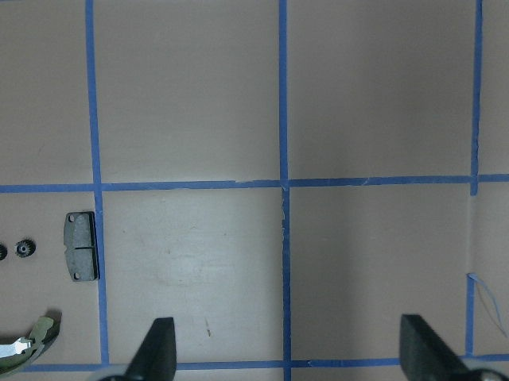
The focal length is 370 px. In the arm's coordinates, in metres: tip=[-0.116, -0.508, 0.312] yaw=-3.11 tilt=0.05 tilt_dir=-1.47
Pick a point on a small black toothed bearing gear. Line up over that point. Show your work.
Small black toothed bearing gear: pixel (25, 248)
Going straight down, the gripper lands at: (267, 223)
Error right in the picture ≈ -0.309 m
Error up in the picture ≈ -0.028 m
Picture right, in the arm's axes = (cos(yaw), sin(yaw)) = (cos(-3.11), sin(-3.11)) = (-1.000, -0.032)
Picture up, in the arm's axes = (-sin(yaw), cos(yaw)) = (0.032, -1.000)
Move = error right · picture right + error up · picture up = -0.309 · (-1.000, -0.032) + (-0.028) · (0.032, -1.000) = (0.308, 0.038) m
New position = tip + move = (-0.116, -0.508) + (0.308, 0.038) = (0.192, -0.470) m
Distance to move = √(0.308² + 0.038²) = 0.310 m
Already lined up (within 0.02 m)? 0.310 ≥ 0.02, so no
